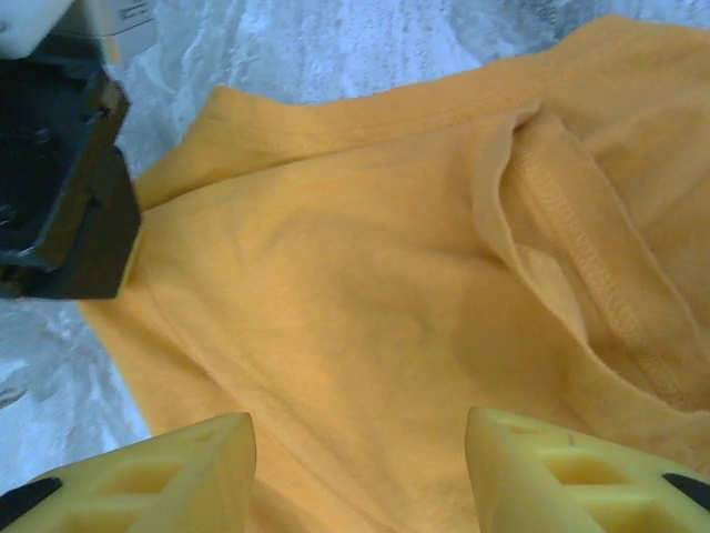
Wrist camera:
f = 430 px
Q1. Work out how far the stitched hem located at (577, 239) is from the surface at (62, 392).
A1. About 8.8 inches apart.

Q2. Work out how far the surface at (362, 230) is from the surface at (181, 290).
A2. About 3.1 inches apart.

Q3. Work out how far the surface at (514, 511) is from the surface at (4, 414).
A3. About 8.6 inches apart.

